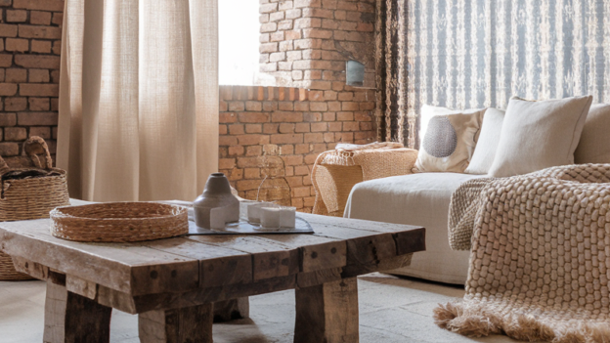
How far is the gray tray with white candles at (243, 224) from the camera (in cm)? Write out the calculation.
Opposite edges: (188, 225), (308, 223)
Real size ≈ 35.4 cm
Apparent size = sqrt((308 - 188)^2 + (225 - 223)^2) = 120 px
Focal length ≈ 760 px
Distance from the camera = focal length * real size / apparent size = 760 * 35.4 / 120 = 224.2 cm
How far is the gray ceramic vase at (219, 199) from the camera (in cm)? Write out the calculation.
Opposite edges: (210, 174), (210, 228)
Real size ≈ 16.4 cm
Apparent size = 228 - 174 = 54 px
Distance from the camera = focal length * real size / apparent size = 760 * 16.4 / 54 = 230.8 cm
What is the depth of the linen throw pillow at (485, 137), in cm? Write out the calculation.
Opposite edges: (498, 109), (475, 174)
Real size ≈ 35.5 cm
Apparent size = sqrt((498 - 475)^2 + (174 - 109)^2) = 69 px
Distance from the camera = focal length * real size / apparent size = 760 * 35.5 / 69 = 391.0 cm
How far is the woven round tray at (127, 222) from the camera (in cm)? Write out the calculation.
Opposite edges: (51, 223), (188, 223)
Real size ≈ 36.9 cm
Apparent size = 188 - 51 = 137 px
Distance from the camera = focal length * real size / apparent size = 760 * 36.9 / 137 = 204.7 cm
